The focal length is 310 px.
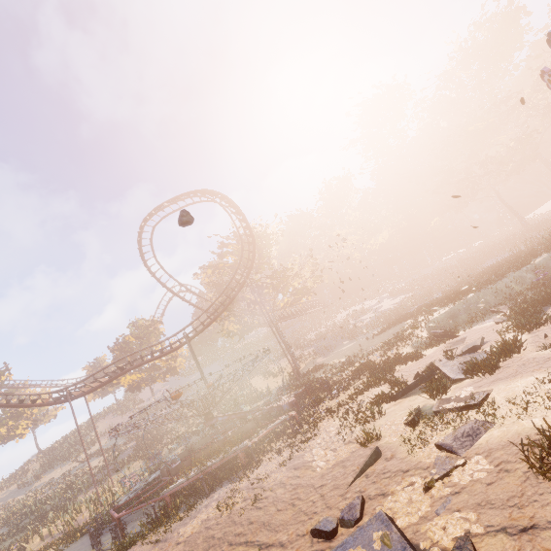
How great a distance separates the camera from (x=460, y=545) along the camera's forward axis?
405 cm

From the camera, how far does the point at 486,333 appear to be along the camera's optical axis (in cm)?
1402

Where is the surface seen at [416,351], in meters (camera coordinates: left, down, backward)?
(-7.28, 3.92, -16.50)

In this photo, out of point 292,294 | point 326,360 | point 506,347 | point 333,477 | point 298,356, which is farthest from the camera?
point 298,356

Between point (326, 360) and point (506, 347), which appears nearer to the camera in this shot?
point (506, 347)

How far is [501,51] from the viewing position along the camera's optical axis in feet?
176

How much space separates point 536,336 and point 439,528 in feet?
27.8

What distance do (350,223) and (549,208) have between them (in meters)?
58.5

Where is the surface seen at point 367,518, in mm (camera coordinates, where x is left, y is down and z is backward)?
(-1696, 4489, -5926)

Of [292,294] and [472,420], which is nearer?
[472,420]

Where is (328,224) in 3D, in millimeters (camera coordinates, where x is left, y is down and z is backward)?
(-12024, -11532, -70822)

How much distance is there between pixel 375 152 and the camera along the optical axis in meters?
70.5

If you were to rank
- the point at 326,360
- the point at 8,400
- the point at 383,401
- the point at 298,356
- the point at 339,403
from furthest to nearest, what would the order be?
the point at 298,356
the point at 326,360
the point at 8,400
the point at 339,403
the point at 383,401

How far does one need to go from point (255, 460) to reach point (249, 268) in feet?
66.9

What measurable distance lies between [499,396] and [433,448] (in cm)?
226

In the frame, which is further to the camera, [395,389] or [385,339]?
[385,339]

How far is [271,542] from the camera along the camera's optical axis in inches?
270

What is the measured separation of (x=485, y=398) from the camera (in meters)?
7.66

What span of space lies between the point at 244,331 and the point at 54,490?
3021 centimetres

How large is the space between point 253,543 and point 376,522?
3.40 meters

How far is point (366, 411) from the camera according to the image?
469 inches

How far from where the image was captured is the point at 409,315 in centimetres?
2938

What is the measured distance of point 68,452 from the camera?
177 ft
